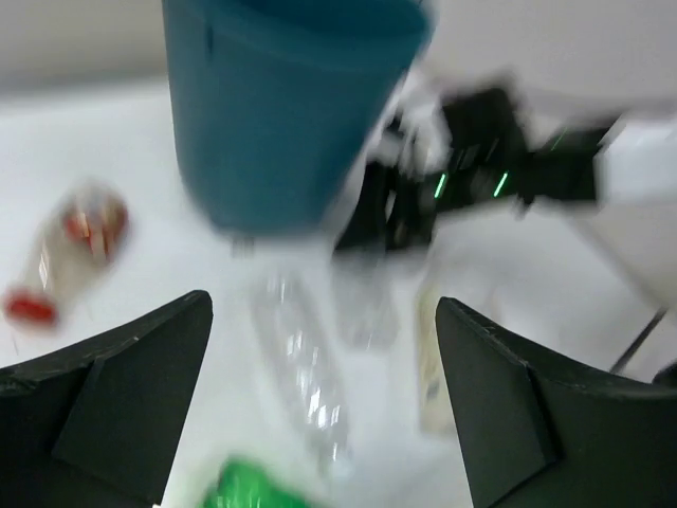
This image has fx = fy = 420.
vertically in the picture, does the teal bin near (285, 106) go down or up to reach the green bottle near (250, 487)?
[A] down
[B] up
[A]
What is the camera-frame offset (left/right, up/down, forward/back) of the teal bin near (285, 106) relative to the red-labelled bottle near (75, 243)?
[A] right 22 cm, up 11 cm, back 8 cm
[B] left 22 cm, down 11 cm, back 8 cm
[C] left 22 cm, up 11 cm, back 8 cm
[D] right 22 cm, down 11 cm, back 8 cm
[A]
To end up at the red-labelled bottle near (75, 243), should the green bottle near (250, 487) be nudged left or right?
[A] left
[B] right
[A]
